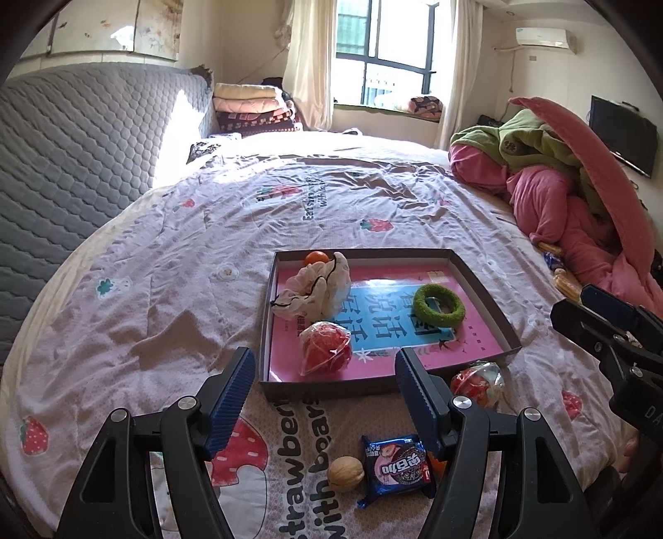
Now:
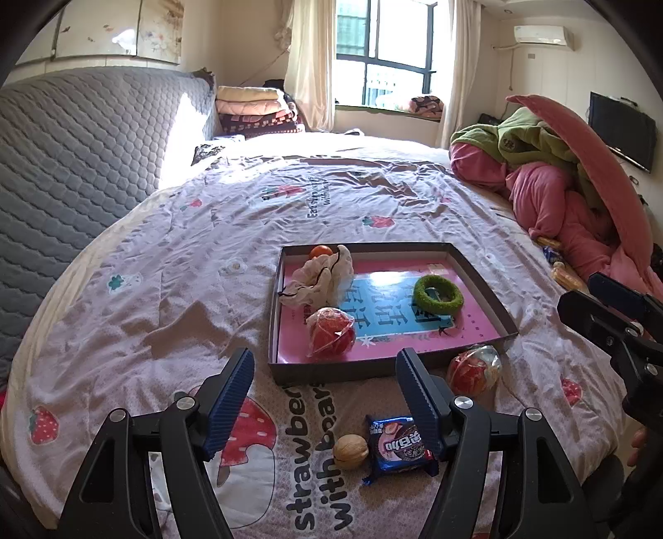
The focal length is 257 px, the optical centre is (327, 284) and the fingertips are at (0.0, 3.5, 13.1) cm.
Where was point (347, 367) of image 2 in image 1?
[343, 385]
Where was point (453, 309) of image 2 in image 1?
[454, 321]
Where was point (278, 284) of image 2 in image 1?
[271, 292]
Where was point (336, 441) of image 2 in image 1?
[331, 463]
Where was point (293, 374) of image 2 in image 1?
[286, 391]
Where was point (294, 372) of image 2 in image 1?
[287, 389]
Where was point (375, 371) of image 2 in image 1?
[372, 388]
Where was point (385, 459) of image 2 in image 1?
[381, 483]
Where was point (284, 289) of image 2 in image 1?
[277, 298]
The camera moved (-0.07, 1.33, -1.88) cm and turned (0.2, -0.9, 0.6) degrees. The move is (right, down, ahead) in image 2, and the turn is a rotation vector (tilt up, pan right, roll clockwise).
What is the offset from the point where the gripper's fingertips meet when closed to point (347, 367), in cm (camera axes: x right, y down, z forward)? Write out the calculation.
In image 1: (343, 385)
Lens distortion: too large to triangulate
Depth ≈ 24.2 cm
Right of the camera ≈ 2.0 cm
Down from the camera ≈ 8.1 cm
Offset = (right, down, depth) - fingertips = (2.0, 8.1, 24.2) - (0.0, 3.5, 13.1) = (2.0, 4.6, 11.1) cm
Between the fingers? no
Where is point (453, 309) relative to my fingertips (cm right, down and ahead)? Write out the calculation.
In image 1: (454, 321)
Lens distortion: too large to triangulate
Depth ≈ 31.1 cm
Right of the camera ≈ 16.7 cm
Down from the camera ≈ 3.3 cm
Offset = (right, down, depth) - fingertips = (16.7, 3.3, 31.1) - (0.0, 3.5, 13.1) = (16.7, -0.2, 18.0) cm
Between the fingers? no
